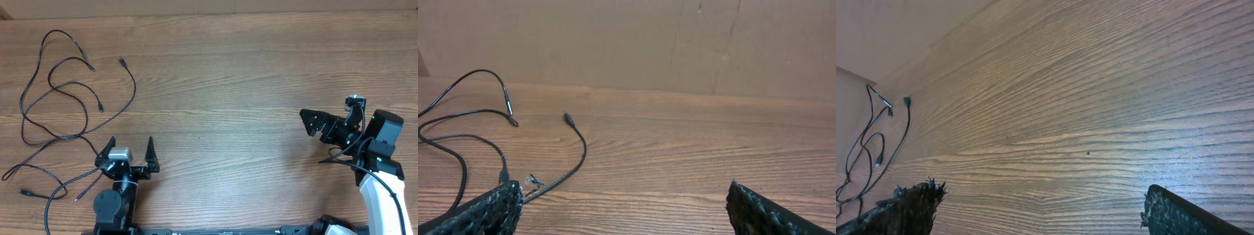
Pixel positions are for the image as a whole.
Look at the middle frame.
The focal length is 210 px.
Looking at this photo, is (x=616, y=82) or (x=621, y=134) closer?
(x=621, y=134)

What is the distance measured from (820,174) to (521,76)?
71.1cm

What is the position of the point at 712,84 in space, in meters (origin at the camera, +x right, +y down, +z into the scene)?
(0.252, -0.099, 0.632)

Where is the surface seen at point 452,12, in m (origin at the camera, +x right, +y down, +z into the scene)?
(-0.428, -0.257, 0.515)

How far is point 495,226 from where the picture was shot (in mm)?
80

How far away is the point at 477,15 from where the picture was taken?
519mm

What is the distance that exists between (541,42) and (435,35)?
10.52 inches

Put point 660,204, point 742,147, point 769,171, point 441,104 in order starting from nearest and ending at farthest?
1. point 660,204
2. point 769,171
3. point 742,147
4. point 441,104

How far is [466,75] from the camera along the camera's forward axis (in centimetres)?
55.3

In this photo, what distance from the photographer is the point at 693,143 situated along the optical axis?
0.414 m

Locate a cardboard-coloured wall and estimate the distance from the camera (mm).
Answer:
(680,45), 574 mm

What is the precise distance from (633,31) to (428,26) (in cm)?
51.4

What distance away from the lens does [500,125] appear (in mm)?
415

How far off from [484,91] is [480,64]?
10.1 cm

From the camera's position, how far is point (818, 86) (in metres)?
0.649

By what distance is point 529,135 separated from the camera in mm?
393

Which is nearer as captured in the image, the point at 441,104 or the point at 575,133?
the point at 575,133

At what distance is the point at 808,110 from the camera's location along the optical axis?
0.595 metres

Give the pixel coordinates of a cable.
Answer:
[585,151]
